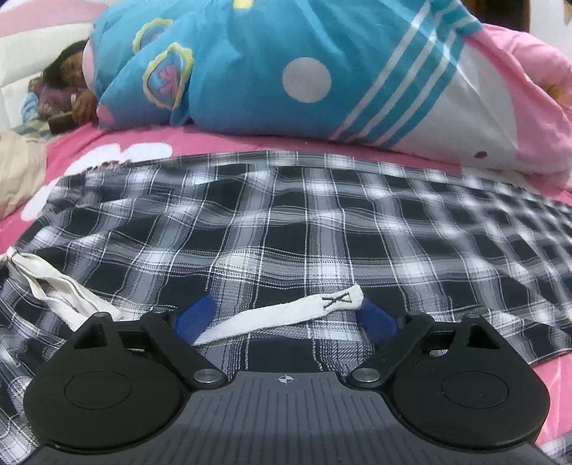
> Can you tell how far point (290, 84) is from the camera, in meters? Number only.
0.290
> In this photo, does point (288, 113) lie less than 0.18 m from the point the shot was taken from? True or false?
false
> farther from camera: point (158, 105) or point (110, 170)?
point (158, 105)
